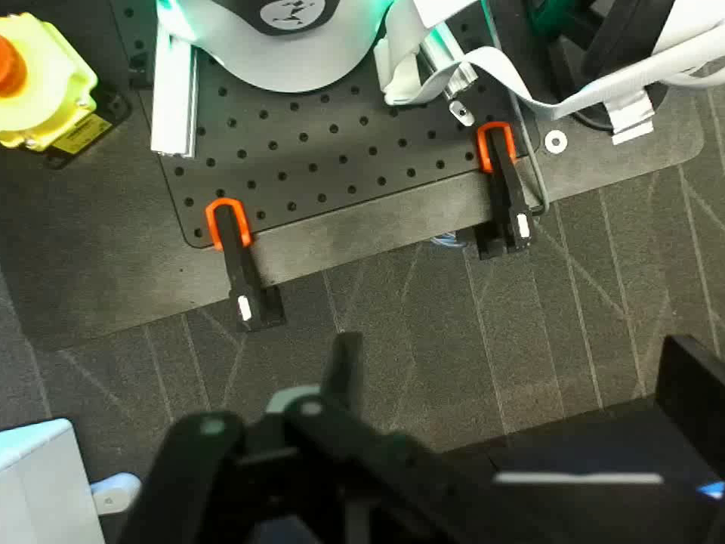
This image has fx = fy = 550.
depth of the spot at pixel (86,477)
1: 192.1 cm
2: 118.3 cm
2
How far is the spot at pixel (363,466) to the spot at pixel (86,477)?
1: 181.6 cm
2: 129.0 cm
2
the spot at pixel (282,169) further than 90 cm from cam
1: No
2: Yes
1
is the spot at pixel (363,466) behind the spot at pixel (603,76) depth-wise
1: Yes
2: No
2
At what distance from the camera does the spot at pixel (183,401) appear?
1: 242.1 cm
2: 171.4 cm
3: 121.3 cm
3
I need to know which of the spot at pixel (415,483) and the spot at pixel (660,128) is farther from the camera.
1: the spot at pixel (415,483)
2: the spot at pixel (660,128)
2
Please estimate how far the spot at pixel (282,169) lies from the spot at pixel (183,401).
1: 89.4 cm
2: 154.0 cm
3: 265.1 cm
1
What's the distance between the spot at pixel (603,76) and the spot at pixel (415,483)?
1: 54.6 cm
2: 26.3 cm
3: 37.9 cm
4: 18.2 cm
3
